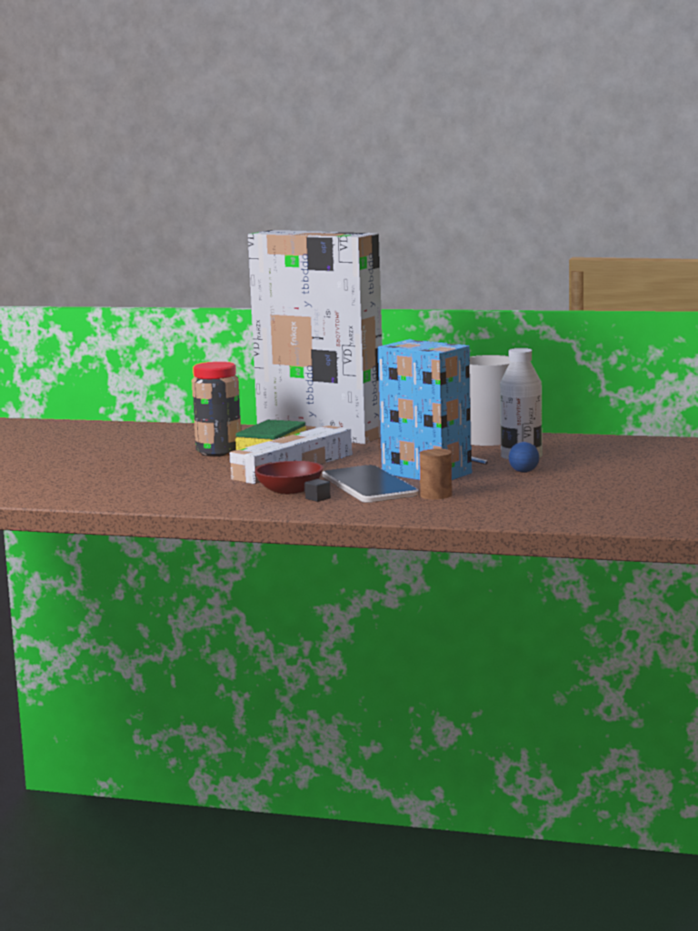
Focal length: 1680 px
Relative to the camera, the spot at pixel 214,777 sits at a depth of 3.0 m.
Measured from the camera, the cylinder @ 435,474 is 2.1 m away.
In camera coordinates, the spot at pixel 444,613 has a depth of 2.8 m.
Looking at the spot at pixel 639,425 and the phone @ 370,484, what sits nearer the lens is the phone @ 370,484.
